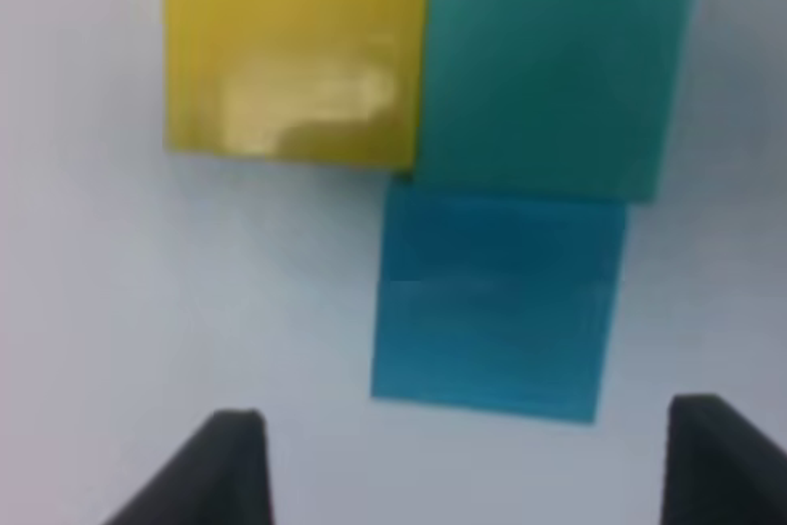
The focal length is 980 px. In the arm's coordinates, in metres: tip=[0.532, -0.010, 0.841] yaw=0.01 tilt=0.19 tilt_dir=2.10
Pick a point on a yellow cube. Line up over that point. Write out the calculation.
Yellow cube: pixel (296, 28)
Where the gripper would land: (453, 328)
Offset right in the image ≈ -0.026 m
Offset up in the image ≈ 0.049 m
Image right, in the arm's axes = (cos(yaw), sin(yaw)) = (cos(0.01), sin(0.01)) = (1.000, 0.010)
Image up, in the arm's axes = (-sin(yaw), cos(yaw)) = (-0.010, 1.000)
Move = offset right × image right + offset up × image up = -0.026 × (1.000, 0.010) + 0.049 × (-0.010, 1.000) = (-0.026, 0.049) m
New position = tip + move = (0.532, -0.010) + (-0.026, 0.049) = (0.506, 0.039) m
Distance to move = √((-0.026)² + 0.049²) = 0.055 m
Lined up already (within 0.02 m)? 0.055 ≥ 0.02, so no
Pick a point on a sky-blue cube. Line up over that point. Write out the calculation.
Sky-blue cube: pixel (497, 302)
Where the gripper would land: (453, 328)
Offset right in the image ≈ 0.007 m
Offset up in the image ≈ 0.005 m
Image right, in the arm's axes = (cos(yaw), sin(yaw)) = (cos(0.01), sin(0.01)) = (1.000, 0.010)
Image up, in the arm's axes = (-sin(yaw), cos(yaw)) = (-0.010, 1.000)
Move = offset right × image right + offset up × image up = 0.007 × (1.000, 0.010) + 0.005 × (-0.010, 1.000) = (0.007, 0.005) m
New position = tip + move = (0.532, -0.010) + (0.007, 0.005) = (0.539, -0.005) m
Distance to move = √(0.007² + 0.005²) = 0.009 m
Lined up already (within 0.02 m)? 0.009 < 0.02, so yes
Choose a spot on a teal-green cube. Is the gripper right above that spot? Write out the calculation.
Teal-green cube: pixel (553, 68)
Where the gripper would land: (453, 328)
Offset right in the image ≈ 0.013 m
Offset up in the image ≈ 0.044 m
Image right, in the arm's axes = (cos(yaw), sin(yaw)) = (cos(0.01), sin(0.01)) = (1.000, 0.010)
Image up, in the arm's axes = (-sin(yaw), cos(yaw)) = (-0.010, 1.000)
Move = offset right × image right + offset up × image up = 0.013 × (1.000, 0.010) + 0.044 × (-0.010, 1.000) = (0.013, 0.044) m
New position = tip + move = (0.532, -0.010) + (0.013, 0.044) = (0.545, 0.034) m
Distance to move = √(0.013² + 0.044²) = 0.046 m
Lined up (within 0.02 m)? 0.046 ≥ 0.02, so no
